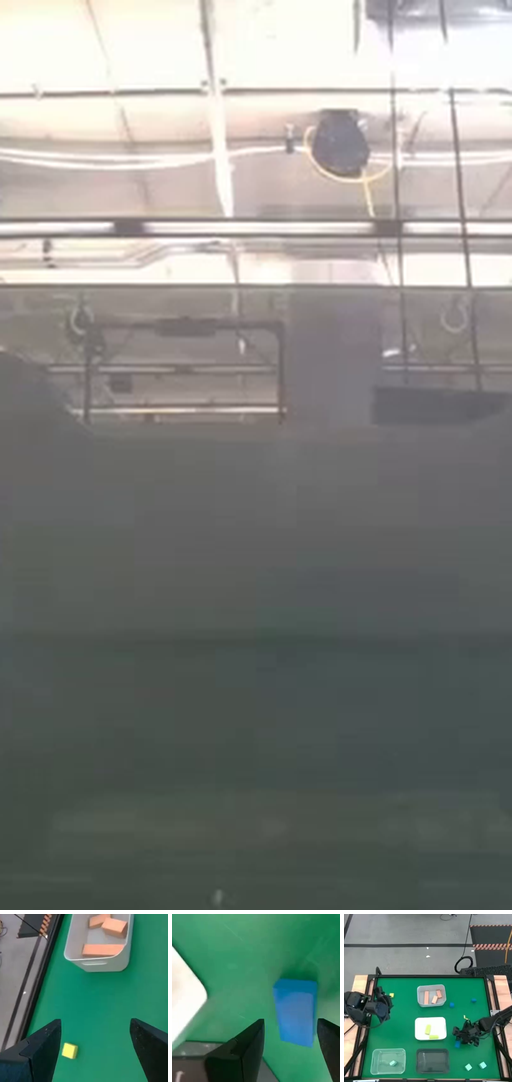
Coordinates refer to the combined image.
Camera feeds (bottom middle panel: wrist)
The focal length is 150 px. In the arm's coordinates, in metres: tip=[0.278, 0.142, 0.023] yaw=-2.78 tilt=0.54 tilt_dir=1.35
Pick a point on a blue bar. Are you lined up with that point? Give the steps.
Blue bar: at (296, 1010)
Where the gripper would land: (293, 1016)
Error right in the picture ≈ 0.002 m
Error up in the picture ≈ 0.007 m
Picture right, in the arm's axes = (cos(yaw), sin(yaw)) = (cos(-2.78), sin(-2.78)) = (-0.935, -0.354)
Picture up, in the arm's axes = (-sin(yaw), cos(yaw)) = (0.354, -0.935)
Move = error right × picture right + error up × picture up = 0.002 × (-0.935, -0.354) + 0.007 × (0.354, -0.935) = (0.001, -0.007) m
Goal = tip + move = (0.278, 0.142) + (0.001, -0.007) = (0.279, 0.135) m
Length of the move = √(0.001² + (-0.007)²) = 0.007 m
Lined up (within 0.02 m)? 0.007 < 0.02, so yes
